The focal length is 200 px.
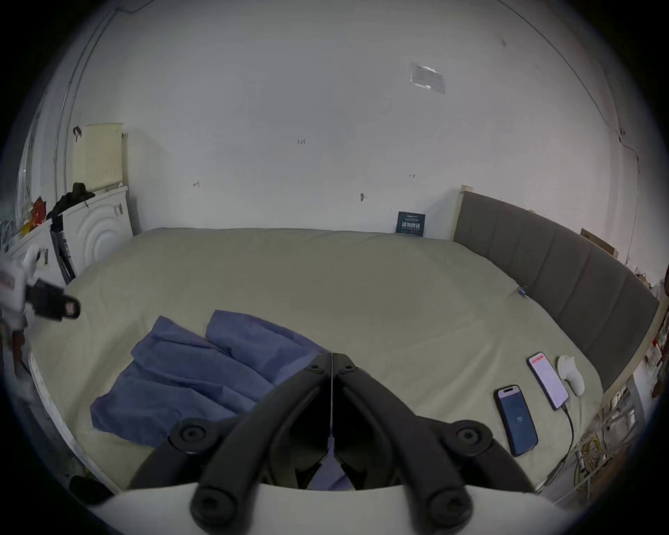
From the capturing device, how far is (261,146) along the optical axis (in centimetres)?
87.2

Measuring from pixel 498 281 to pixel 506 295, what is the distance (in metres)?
0.09

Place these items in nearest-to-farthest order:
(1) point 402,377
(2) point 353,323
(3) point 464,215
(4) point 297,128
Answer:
(1) point 402,377 < (2) point 353,323 < (4) point 297,128 < (3) point 464,215

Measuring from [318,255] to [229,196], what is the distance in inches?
27.52

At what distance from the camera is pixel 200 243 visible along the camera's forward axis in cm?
77.7

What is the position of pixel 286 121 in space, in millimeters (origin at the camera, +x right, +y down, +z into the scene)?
(-248, -758, 819)

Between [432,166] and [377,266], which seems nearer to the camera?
[377,266]

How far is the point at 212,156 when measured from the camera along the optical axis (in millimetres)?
864

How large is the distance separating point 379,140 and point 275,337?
40.51 inches

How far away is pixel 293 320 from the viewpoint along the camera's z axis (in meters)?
0.42

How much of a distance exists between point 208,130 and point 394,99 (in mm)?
1041

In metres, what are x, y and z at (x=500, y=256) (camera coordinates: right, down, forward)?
(0.711, -0.049, 0.653)

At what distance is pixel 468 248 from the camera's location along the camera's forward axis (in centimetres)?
88.8

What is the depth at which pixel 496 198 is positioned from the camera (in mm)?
1021

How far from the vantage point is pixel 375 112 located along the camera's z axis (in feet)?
2.67

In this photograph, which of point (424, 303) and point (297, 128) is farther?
point (297, 128)

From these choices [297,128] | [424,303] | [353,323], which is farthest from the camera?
[297,128]

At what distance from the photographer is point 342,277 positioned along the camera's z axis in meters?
0.59

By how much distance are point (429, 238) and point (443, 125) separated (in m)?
0.71

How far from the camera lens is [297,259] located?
2.247 feet

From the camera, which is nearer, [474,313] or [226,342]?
[226,342]

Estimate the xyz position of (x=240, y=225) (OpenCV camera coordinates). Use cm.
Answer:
(-55.4, -25.2, 106.1)

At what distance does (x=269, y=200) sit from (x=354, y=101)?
0.71 metres
